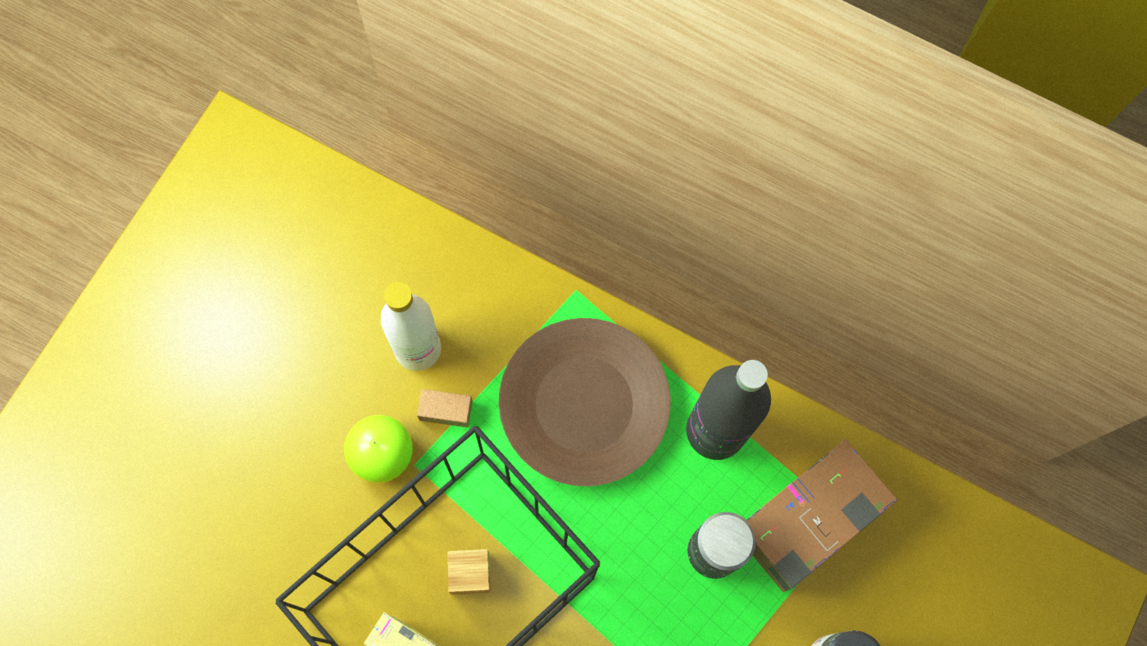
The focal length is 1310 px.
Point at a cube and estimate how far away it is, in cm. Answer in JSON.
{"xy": [469, 571], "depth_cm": 153.9}
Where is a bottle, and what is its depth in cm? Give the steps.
Position in the image: (410, 328)
Edge pixels: (386, 335), (432, 316)
Size in pixels = √((432 - 386)² + (335 - 316)²) = 50 px
True size ≈ 5.7 cm
Distance = focal length · true size / size in pixels = 1310 · 5.7 / 50 = 149.3 cm
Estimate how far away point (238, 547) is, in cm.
159.0
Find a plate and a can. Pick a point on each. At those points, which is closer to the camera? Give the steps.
Plate: at (584, 402), depth ≈ 164.2 cm
Can: at (721, 545), depth ≈ 147.9 cm
Compare the depths: 147.9 < 164.2
Closer: can
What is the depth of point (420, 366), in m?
1.636
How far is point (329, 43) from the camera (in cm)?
257.7
